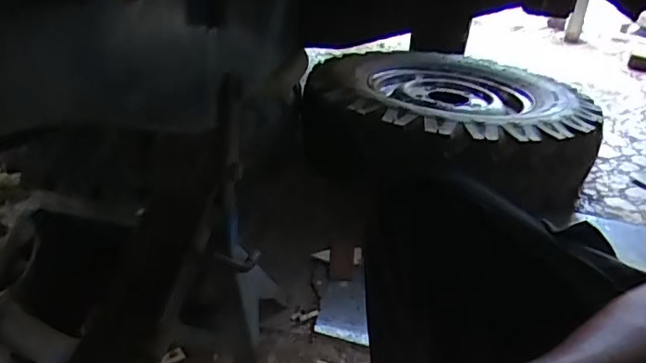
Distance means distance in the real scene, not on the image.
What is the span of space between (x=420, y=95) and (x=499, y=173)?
411 millimetres

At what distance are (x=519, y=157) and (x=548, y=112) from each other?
21.8 centimetres

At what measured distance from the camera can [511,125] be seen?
1.14 meters

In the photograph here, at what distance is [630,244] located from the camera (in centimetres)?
113.7

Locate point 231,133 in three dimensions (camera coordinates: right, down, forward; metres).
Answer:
(-0.096, -0.050, 0.568)

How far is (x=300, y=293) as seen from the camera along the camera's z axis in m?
0.95

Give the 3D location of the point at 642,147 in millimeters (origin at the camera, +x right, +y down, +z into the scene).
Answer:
(966, -102, 1630)

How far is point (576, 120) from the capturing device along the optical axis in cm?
122.6

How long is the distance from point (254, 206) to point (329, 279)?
337 mm

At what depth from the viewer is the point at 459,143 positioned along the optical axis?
3.657 feet

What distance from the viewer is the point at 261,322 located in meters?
0.89

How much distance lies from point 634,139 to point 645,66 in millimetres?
801

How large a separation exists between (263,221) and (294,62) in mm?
468

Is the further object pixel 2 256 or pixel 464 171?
pixel 464 171

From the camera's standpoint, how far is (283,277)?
3.177 ft

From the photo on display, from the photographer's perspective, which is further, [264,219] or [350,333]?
[264,219]

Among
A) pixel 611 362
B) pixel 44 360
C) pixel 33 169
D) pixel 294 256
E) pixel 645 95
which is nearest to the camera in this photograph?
pixel 611 362

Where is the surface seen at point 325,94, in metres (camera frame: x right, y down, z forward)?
(0.005, -0.190, 1.185)

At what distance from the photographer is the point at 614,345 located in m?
0.33

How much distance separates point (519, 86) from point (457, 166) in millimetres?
492

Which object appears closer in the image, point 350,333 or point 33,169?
point 350,333

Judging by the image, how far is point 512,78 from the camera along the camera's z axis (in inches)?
59.85

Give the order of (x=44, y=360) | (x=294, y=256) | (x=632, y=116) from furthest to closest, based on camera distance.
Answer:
(x=632, y=116) > (x=294, y=256) > (x=44, y=360)
